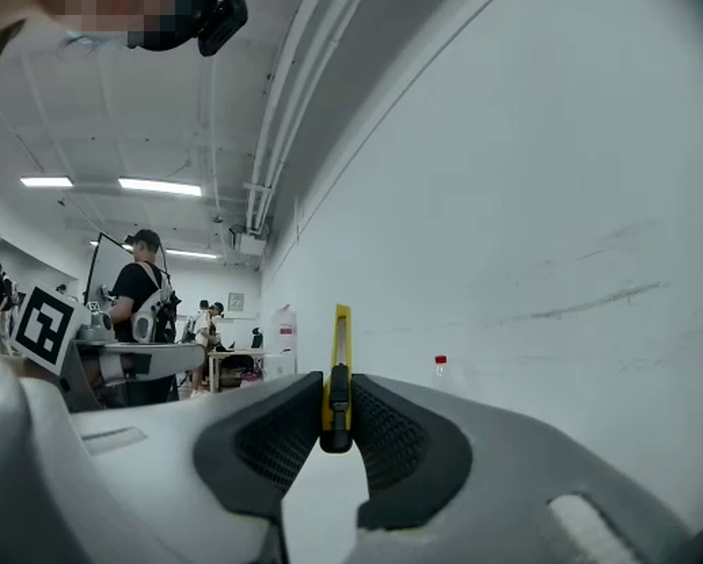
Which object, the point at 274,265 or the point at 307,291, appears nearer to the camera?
the point at 307,291

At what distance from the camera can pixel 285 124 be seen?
1360mm

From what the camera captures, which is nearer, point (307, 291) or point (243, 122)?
point (307, 291)

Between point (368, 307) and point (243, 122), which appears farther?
point (243, 122)

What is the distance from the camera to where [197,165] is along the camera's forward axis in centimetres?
235.6

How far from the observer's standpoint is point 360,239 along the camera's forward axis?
42.39 inches

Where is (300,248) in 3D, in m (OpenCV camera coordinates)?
(-0.529, -0.354, 2.070)

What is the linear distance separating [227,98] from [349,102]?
159.9 centimetres

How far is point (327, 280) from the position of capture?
1.405m

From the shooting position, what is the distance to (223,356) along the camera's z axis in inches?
86.83

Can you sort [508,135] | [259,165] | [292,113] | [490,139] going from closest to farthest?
1. [508,135]
2. [490,139]
3. [292,113]
4. [259,165]

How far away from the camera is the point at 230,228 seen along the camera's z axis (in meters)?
3.273

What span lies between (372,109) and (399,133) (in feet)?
1.797

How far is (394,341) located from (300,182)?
233.1 cm

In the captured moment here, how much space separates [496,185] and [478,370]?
502 millimetres

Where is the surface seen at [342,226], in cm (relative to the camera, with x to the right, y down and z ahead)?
(-5.4, -35.4, 126.8)

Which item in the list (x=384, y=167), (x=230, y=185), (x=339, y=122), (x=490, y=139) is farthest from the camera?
(x=230, y=185)

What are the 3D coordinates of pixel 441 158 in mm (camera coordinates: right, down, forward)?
(322, -431, 625)

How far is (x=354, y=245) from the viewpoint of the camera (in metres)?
1.120

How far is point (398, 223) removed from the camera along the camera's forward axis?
822 mm

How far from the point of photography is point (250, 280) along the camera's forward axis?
15.939 ft

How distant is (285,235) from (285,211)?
0.453m

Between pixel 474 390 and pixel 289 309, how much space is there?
182.6 cm
